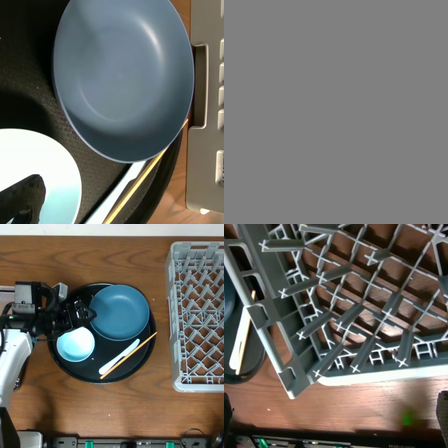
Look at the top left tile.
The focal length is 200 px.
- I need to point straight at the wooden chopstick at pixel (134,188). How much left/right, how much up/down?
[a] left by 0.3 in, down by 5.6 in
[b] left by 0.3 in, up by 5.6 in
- [a] left by 0.3 in, down by 5.6 in
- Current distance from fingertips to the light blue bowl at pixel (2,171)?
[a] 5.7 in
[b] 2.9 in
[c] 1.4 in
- [a] 5.7 in
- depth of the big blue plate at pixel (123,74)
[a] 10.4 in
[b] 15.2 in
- [a] 10.4 in
